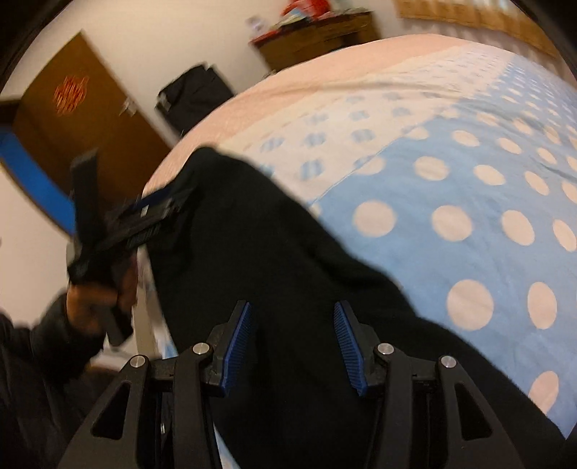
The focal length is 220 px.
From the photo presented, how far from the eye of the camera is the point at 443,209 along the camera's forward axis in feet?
0.400

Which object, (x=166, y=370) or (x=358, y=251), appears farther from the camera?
(x=358, y=251)

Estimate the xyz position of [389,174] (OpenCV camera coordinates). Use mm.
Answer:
(78, -58, 156)

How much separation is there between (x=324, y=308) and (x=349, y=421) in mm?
63

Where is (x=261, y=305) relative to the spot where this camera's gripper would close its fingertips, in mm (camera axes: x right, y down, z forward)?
(-18, -2, 1)

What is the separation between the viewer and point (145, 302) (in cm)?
20.4

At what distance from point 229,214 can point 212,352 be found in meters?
0.132

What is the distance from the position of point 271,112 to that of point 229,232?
25.5 cm

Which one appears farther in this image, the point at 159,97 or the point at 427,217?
the point at 159,97

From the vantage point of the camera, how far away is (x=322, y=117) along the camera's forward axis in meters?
0.250

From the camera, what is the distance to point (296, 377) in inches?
3.90

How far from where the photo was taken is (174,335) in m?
0.147

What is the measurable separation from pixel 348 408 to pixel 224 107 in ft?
1.922

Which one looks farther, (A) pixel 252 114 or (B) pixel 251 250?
(A) pixel 252 114

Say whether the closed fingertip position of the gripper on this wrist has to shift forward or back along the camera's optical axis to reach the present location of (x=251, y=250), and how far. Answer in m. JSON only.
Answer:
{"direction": "forward", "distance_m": 0.027}

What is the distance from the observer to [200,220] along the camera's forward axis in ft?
0.649

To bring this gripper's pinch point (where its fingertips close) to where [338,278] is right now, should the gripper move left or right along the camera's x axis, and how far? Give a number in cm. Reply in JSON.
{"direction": "right", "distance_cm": 2.7}

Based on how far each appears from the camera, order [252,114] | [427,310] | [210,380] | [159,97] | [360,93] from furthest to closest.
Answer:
[159,97]
[252,114]
[360,93]
[427,310]
[210,380]

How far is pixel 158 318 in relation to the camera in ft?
0.594

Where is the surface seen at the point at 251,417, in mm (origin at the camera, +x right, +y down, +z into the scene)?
(-20, 88, 89)

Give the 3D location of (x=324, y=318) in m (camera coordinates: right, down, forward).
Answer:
(0.018, 0.038, 0.115)

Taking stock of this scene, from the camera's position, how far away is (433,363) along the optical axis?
0.063 meters

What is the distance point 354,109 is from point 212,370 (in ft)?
0.971

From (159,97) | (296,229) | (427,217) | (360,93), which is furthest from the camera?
(159,97)

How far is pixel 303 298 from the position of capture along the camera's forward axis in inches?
4.90

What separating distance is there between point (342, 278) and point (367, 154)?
0.388 feet

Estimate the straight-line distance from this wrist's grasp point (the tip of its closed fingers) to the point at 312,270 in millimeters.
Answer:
26
